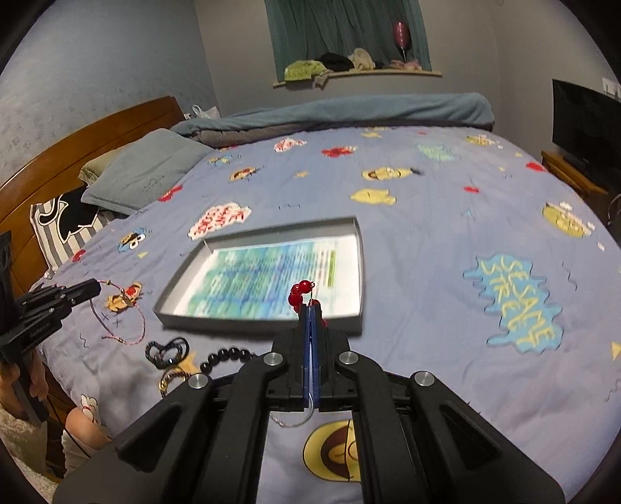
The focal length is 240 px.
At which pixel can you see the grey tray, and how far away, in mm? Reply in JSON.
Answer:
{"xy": [361, 248], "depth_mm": 309}

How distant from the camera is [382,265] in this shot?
317 millimetres

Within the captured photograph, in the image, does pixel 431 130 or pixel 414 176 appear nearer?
pixel 414 176

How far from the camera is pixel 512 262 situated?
249 millimetres

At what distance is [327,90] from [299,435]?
2.429 meters

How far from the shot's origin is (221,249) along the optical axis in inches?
17.36

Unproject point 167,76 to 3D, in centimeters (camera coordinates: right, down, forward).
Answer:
(-116.5, -148.3, 131.5)

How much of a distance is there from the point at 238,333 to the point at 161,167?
101.2cm

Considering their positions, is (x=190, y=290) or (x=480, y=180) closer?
(x=190, y=290)

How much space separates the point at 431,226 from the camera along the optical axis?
358 mm

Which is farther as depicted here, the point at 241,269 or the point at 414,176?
the point at 414,176

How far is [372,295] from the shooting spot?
0.923ft

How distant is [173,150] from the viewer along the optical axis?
3.436 feet

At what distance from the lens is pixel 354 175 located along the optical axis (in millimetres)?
586

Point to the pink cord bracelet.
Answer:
(128, 310)

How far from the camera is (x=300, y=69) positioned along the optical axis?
5.692 ft

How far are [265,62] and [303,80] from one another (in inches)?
17.39

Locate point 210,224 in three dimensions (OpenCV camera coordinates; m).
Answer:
(-0.232, -0.071, 0.535)

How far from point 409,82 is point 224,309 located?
2.370 meters
